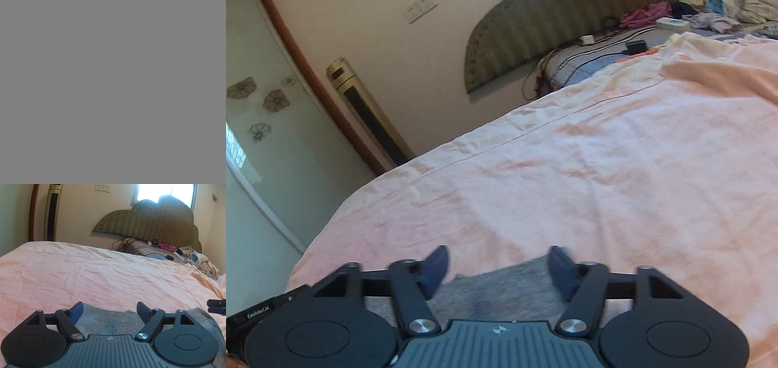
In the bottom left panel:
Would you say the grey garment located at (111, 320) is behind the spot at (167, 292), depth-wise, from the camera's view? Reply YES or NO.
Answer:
NO
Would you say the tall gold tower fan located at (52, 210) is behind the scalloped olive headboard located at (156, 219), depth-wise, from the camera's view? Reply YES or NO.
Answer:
NO
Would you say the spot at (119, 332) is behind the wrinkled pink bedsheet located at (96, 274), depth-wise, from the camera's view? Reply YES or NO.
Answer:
NO
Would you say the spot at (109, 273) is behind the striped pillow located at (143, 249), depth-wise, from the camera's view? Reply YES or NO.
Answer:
NO
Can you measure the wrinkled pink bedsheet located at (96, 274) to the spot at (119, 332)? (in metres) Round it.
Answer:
They're about 0.21 m apart.
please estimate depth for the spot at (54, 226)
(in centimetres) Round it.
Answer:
The depth is 84 cm.
